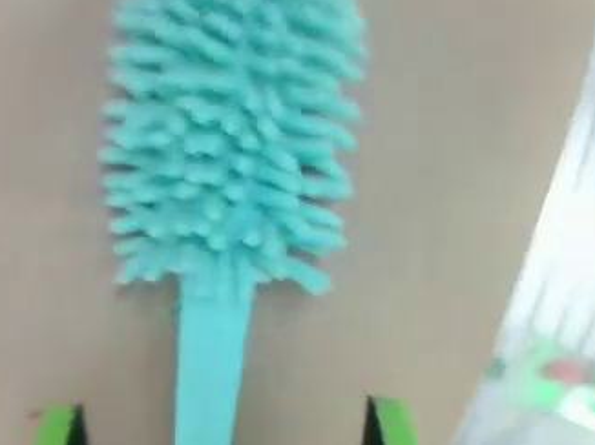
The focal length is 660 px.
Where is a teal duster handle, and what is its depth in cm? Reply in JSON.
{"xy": [216, 320], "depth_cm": 30.1}
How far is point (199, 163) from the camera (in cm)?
29.0
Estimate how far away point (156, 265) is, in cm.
30.1
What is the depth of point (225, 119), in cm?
28.7
